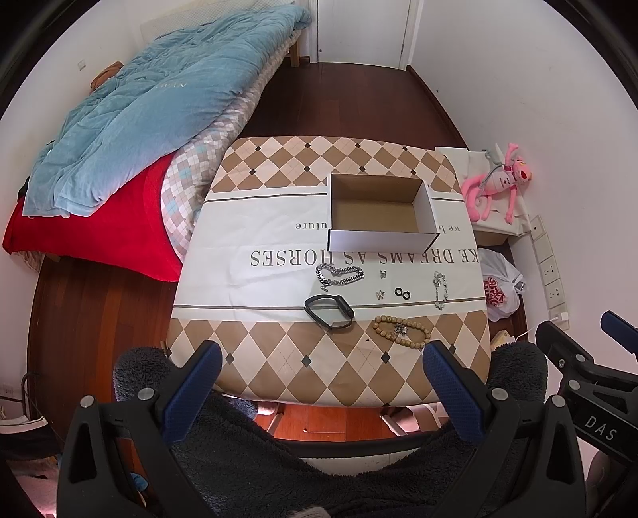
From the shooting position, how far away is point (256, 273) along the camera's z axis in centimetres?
40.3

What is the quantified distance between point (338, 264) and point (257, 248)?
0.15m

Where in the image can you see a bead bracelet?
(402, 332)

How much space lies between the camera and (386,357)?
349 mm

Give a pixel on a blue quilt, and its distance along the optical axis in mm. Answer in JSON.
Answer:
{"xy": [160, 112], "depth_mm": 397}

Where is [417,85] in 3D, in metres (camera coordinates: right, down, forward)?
(0.857, -1.638, 1.575)

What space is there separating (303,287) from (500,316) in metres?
0.82

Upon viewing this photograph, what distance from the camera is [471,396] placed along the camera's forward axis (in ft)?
0.22

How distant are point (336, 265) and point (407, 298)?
130mm

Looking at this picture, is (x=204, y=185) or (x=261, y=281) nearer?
(x=261, y=281)

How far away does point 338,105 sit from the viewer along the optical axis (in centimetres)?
135.0

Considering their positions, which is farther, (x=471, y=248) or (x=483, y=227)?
(x=483, y=227)

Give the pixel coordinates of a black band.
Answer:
(329, 313)

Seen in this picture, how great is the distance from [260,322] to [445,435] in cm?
34.6

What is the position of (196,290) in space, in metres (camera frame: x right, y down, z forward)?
(-0.217, 0.034, 0.391)

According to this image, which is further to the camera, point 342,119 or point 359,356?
point 342,119

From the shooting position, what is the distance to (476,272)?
0.40 metres

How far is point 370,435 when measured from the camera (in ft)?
2.15

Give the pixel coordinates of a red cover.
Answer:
(100, 223)

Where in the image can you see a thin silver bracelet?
[440,289]

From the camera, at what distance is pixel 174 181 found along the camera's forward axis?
45.5cm

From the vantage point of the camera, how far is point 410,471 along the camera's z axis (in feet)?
0.78

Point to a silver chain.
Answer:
(341, 275)
